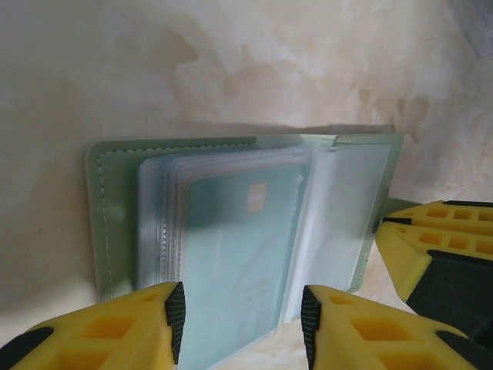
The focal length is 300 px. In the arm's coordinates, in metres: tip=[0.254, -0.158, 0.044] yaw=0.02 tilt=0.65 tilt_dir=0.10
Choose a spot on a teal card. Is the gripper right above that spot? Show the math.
Teal card: at (232, 255)
Going straight down, the gripper lands at: (209, 264)
Offset right in the picture ≈ 0.010 m
Offset up in the picture ≈ 0.000 m
Picture right, in the arm's axes = (cos(yaw), sin(yaw)) = (cos(0.02), sin(0.02)) = (1.000, 0.020)
Picture up, in the arm's axes = (-sin(yaw), cos(yaw)) = (-0.020, 1.000)
Move = offset right × picture right + offset up × picture up = 0.010 × (1.000, 0.020) + 0.000 × (-0.020, 1.000) = (0.010, 0.000) m
New position = tip + move = (0.254, -0.158) + (0.010, 0.000) = (0.264, -0.158) m
Distance to move = √(0.010² + 0.000²) = 0.010 m
Lined up (within 0.02 m)? 0.010 < 0.02, so yes
